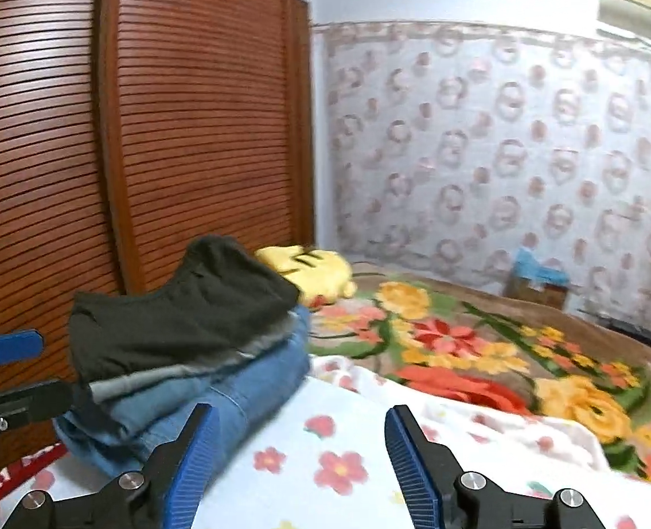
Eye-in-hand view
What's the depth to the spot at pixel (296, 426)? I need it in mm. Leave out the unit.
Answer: 349
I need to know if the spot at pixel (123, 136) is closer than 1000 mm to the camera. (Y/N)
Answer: Y
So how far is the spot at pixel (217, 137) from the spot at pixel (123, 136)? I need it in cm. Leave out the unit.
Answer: 31.9
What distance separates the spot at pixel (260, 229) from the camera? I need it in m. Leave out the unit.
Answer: 1.250
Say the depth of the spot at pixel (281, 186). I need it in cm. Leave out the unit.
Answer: 130.9
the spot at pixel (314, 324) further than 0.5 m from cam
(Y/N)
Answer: Y
